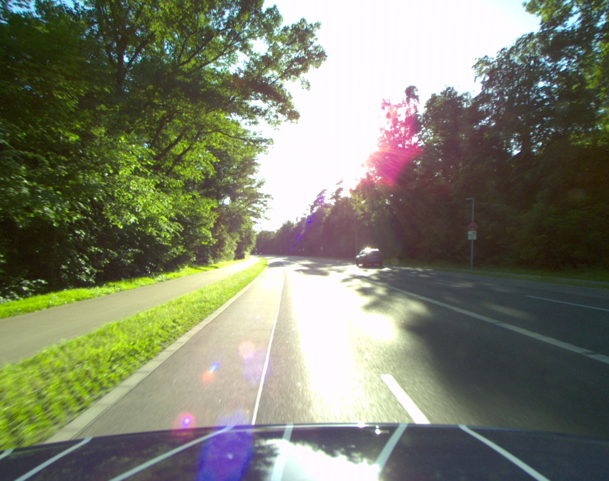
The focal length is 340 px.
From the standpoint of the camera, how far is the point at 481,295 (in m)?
11.5

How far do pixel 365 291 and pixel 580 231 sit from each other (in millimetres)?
14201

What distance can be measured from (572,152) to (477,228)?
23.4ft

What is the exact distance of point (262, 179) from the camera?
66319mm

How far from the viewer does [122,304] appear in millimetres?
11059

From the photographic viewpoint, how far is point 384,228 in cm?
4971

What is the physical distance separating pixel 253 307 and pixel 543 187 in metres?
24.8

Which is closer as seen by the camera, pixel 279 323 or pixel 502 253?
pixel 279 323

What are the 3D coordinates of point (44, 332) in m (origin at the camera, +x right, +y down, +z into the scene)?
(-5.79, 2.04, 7.14)

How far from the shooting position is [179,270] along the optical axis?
24.3 meters

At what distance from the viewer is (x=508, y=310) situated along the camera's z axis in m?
8.76

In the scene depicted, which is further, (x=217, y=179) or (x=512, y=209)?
(x=217, y=179)

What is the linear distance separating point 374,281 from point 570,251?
11.3 metres

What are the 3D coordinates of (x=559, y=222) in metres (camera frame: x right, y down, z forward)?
(13.97, -0.92, 19.17)

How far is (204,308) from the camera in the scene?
32.3 ft

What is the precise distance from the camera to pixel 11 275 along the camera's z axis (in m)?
10.4

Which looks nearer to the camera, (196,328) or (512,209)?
(196,328)

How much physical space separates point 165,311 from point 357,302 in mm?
5754

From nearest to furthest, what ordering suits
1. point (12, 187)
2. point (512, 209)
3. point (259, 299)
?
point (12, 187), point (259, 299), point (512, 209)

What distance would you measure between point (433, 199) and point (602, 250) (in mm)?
19961

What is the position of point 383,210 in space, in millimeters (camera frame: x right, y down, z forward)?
(10042, -3764, 44085)

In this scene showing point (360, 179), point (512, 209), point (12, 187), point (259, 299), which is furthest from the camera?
point (360, 179)

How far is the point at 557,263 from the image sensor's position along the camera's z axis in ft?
68.4
